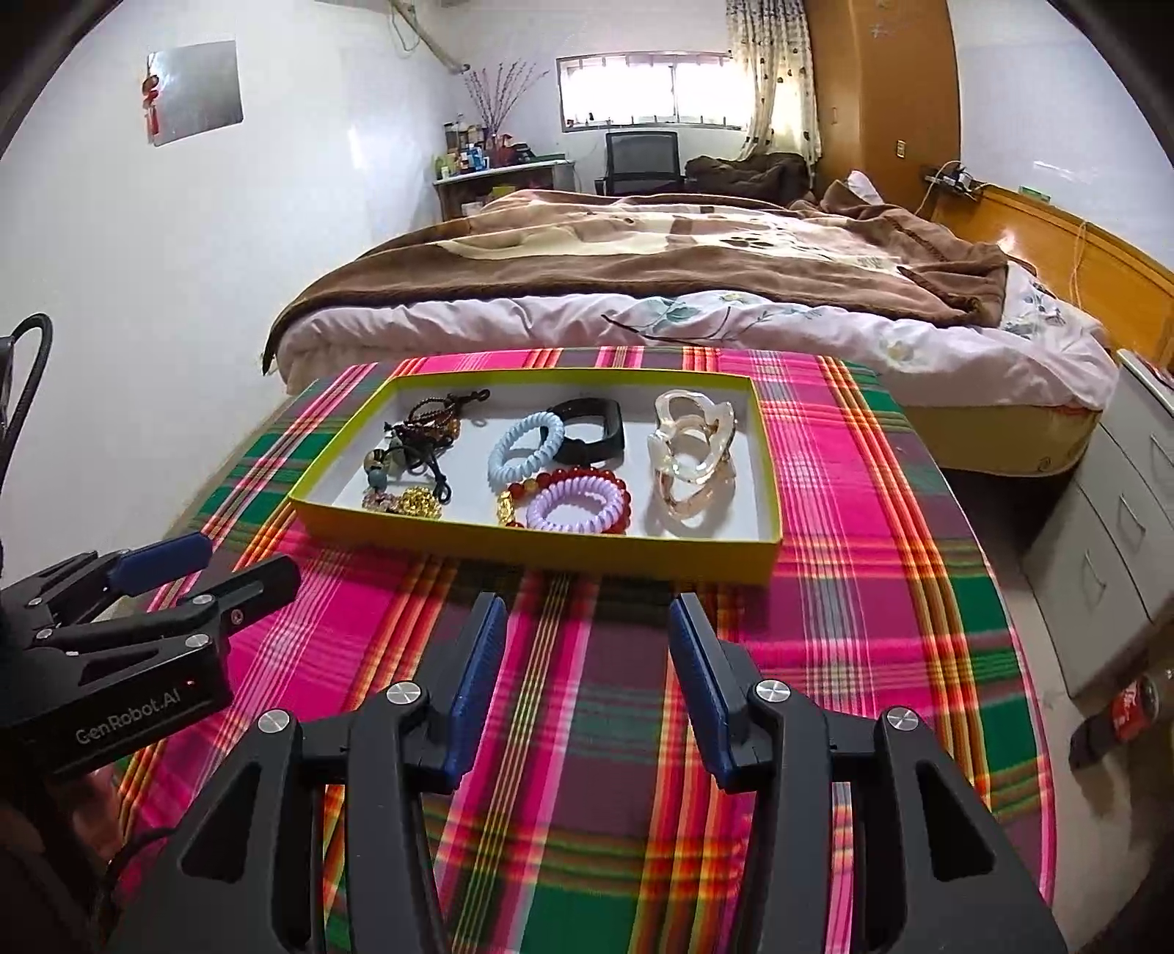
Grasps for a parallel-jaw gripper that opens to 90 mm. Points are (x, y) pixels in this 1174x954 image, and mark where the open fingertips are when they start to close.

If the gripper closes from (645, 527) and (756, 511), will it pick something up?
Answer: No

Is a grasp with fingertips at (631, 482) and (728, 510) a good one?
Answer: Yes

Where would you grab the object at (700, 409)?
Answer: [[638, 450], [748, 459]]

